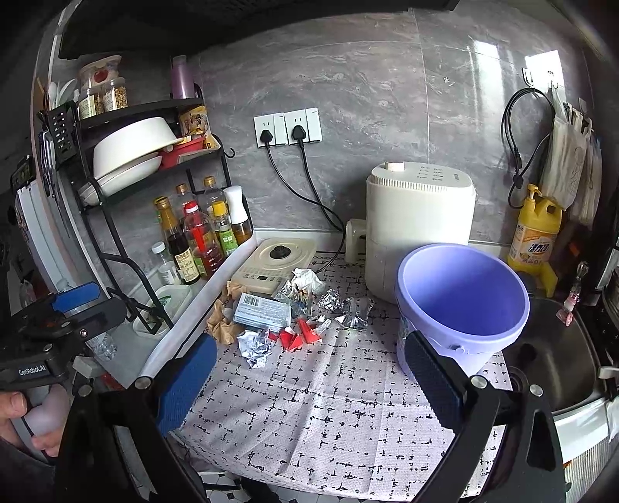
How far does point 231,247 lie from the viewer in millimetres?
647

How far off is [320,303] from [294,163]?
367 mm

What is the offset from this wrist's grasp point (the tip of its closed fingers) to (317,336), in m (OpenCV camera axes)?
(0.013, 0.089, 0.277)

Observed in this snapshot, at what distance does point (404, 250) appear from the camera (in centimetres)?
38.1

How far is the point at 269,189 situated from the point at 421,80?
502mm

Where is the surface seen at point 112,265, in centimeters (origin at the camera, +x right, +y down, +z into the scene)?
(-50.1, 0.0, 45.2)

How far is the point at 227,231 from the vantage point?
2.055ft

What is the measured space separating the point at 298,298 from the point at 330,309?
0.069m

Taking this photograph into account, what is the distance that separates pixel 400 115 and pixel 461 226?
11.97 inches

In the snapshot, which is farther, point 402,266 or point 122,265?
point 122,265

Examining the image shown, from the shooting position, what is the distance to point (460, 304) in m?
0.353

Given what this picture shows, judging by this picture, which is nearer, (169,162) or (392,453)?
(392,453)

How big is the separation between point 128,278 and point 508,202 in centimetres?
103.6

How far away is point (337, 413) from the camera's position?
29.9cm

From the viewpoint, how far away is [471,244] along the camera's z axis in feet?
1.790

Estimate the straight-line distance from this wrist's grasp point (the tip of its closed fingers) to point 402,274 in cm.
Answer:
19.8

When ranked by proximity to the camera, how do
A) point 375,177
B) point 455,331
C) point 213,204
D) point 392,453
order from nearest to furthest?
point 455,331 → point 392,453 → point 375,177 → point 213,204

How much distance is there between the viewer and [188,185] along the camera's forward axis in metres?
0.684

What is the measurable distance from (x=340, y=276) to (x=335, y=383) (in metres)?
0.282

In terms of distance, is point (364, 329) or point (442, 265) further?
point (364, 329)

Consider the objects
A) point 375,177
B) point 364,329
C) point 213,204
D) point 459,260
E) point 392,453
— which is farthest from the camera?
point 213,204

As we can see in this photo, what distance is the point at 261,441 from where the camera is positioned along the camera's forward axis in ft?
0.877

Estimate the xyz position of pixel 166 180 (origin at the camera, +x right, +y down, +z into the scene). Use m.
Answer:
(-0.433, -0.255, 0.593)

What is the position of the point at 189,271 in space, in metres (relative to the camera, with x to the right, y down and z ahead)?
(-0.330, 0.016, 0.594)

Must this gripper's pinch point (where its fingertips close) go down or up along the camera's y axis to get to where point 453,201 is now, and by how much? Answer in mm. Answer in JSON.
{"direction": "up", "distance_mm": 134}

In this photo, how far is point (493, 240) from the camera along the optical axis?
516 millimetres

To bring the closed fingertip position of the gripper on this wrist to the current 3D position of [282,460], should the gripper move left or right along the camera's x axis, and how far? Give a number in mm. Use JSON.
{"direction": "left", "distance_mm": 38}
